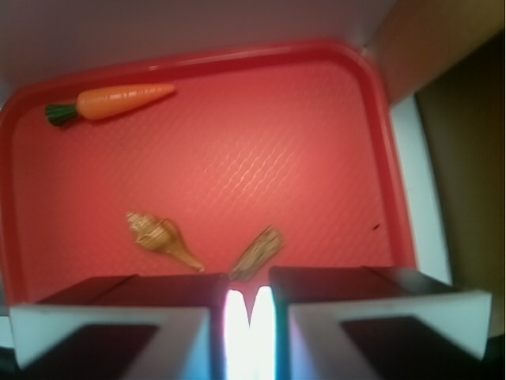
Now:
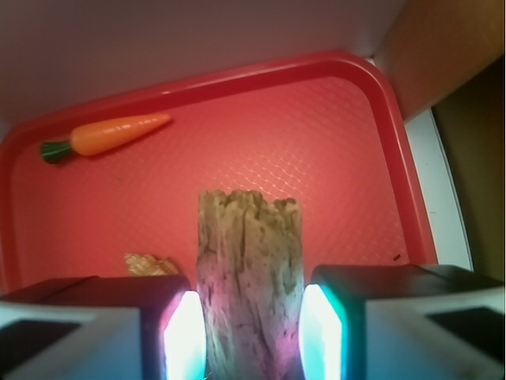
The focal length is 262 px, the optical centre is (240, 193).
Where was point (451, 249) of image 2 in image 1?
[425, 222]
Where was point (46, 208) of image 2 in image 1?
[48, 169]
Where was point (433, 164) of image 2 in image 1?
[413, 146]
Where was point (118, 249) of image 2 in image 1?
[118, 211]
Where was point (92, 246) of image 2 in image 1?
[92, 207]
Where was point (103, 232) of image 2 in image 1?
[105, 194]
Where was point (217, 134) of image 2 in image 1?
[218, 107]
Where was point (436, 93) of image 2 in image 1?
[419, 80]
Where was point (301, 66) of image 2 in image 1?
[299, 49]
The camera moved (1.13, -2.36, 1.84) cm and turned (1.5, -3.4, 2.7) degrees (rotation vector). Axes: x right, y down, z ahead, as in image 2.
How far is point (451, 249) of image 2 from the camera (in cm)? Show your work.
In image 1: (425, 222)
Lens distortion: too large to triangulate
Estimated depth ≈ 23.5 cm
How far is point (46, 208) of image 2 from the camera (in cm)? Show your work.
In image 1: (48, 169)
Lens distortion: too large to triangulate
Estimated depth ≈ 25.1 cm
